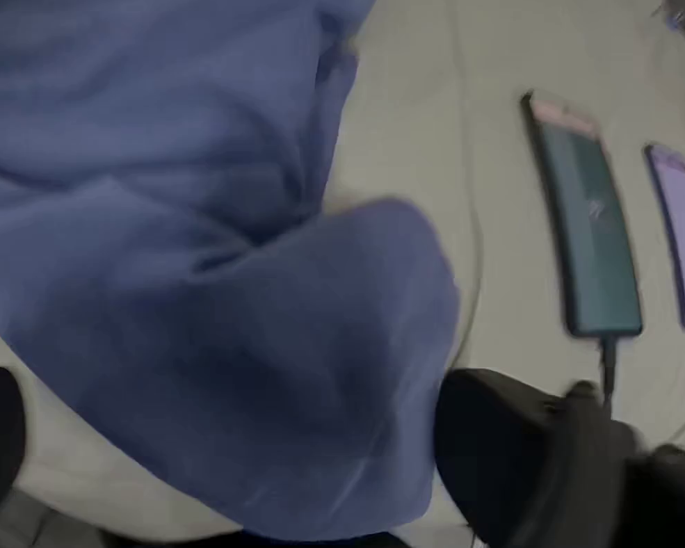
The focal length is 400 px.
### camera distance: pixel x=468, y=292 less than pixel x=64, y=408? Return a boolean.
False

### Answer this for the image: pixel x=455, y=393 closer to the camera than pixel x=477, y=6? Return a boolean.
True

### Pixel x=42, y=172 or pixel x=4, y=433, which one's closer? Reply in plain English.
The closer one is pixel x=4, y=433.

